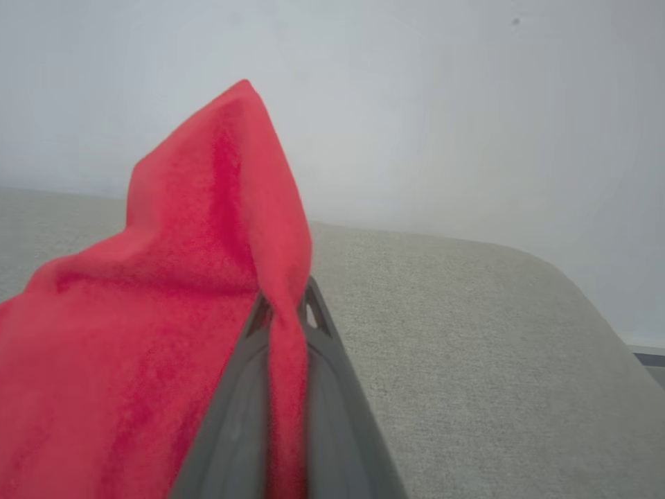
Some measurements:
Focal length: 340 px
Question: Depth to the surface at (64, 149), please.
A. 70.9 centimetres
B. 44.0 centimetres
C. 114.2 centimetres
Answer: B. 44.0 centimetres

Question: What depth does the camera see the surface at (596, 258) at?
A. 84.9 centimetres
B. 128.1 centimetres
C. 56.3 centimetres
D. 193.1 centimetres
Answer: C. 56.3 centimetres

Question: How far into the scene is the surface at (34, 20), counting from the camera?
A. 36.1 centimetres
B. 61.5 centimetres
Answer: A. 36.1 centimetres

Question: Could you estimate how far the surface at (514, 235) is from the camera?
A. 53.6 centimetres
B. 19.4 centimetres
C. 32.3 centimetres
Answer: A. 53.6 centimetres

Question: Next: the surface at (584, 182) or the surface at (192, 19), which is closer to the camera?
A. the surface at (192, 19)
B. the surface at (584, 182)
Answer: A. the surface at (192, 19)

